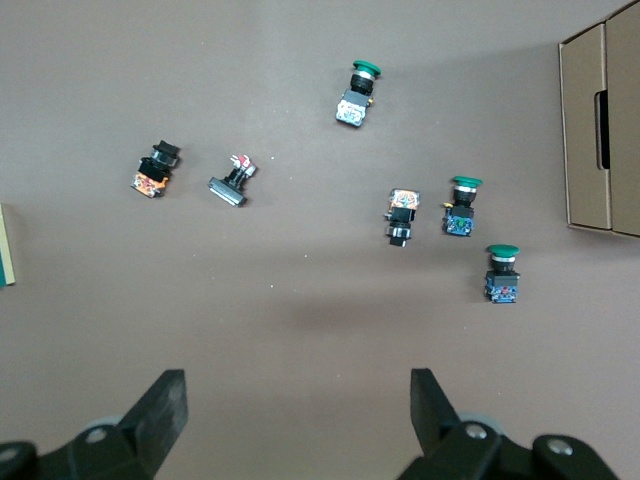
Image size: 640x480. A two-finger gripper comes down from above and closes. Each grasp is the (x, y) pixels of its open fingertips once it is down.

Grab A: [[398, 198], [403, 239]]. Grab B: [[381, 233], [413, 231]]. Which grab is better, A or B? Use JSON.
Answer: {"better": "B", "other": "too_narrow"}

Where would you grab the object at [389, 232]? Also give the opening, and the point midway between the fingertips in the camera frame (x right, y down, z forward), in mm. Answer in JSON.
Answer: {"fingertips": [[380, 216], [421, 221]], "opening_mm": 59, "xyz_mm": [111, -32, 549]}

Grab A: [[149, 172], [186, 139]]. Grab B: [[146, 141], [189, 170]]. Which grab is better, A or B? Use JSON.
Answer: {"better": "B", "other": "finger_hits_object"}

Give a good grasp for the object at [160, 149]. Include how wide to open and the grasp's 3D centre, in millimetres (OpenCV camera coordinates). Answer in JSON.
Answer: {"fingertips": [[136, 155], [179, 186]], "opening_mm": 73, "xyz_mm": [-233, -100, 544]}

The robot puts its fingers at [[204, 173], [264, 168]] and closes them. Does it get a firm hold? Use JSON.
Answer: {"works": true}

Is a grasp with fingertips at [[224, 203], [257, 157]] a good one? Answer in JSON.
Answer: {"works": true}

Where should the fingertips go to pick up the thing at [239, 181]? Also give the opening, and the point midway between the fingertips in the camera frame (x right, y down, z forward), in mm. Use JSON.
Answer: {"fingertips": [[218, 203], [258, 155]], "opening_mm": 89, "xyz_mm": [-118, -87, 545]}

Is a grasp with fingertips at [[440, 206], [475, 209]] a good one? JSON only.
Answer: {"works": true}

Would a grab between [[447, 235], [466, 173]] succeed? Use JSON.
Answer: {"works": true}

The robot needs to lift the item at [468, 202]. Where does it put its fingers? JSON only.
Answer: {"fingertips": [[450, 236], [467, 174]]}

